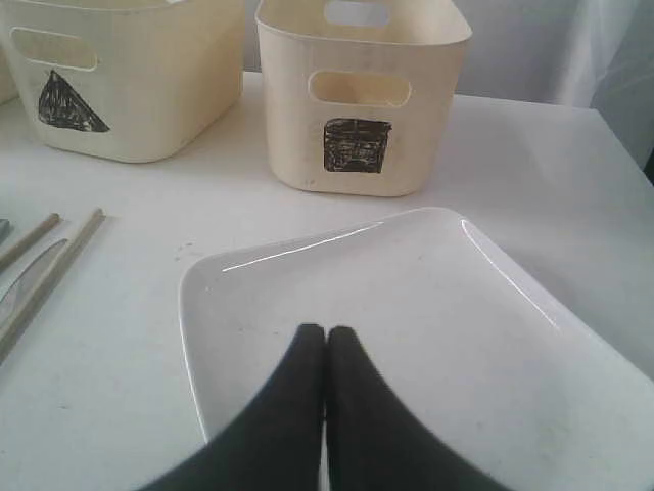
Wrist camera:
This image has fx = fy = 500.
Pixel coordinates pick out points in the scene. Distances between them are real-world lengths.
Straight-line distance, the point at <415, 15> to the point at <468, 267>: 13.5 inches.
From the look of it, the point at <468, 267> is 15.6 inches from the camera.
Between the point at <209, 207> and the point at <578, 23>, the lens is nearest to the point at <209, 207>.
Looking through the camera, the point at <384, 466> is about 2.5 inches away.
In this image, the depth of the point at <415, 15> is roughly 23.5 inches.
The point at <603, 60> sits 27.8 inches from the camera.
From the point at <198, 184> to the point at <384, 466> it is 17.5 inches.
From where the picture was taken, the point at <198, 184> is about 19.0 inches away.
